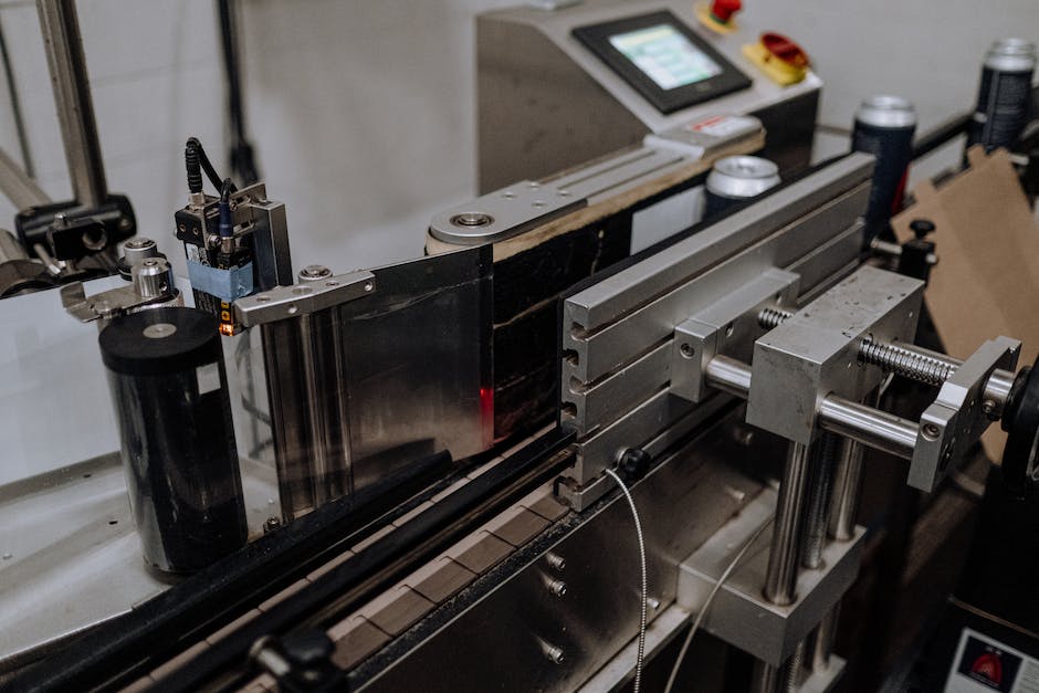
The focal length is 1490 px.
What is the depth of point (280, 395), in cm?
102.0
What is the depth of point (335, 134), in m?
1.897
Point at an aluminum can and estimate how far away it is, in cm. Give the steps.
Location: (889, 151)
Edges: (879, 233), (888, 96)
Apparent span = √((888 − 879)² + (233 − 96)²) = 137 px
True span ≈ 13.6 cm
Depth = focal length × true span ÷ apparent span = 1490 × 13.6 ÷ 137 = 147.9 cm
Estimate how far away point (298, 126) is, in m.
1.848
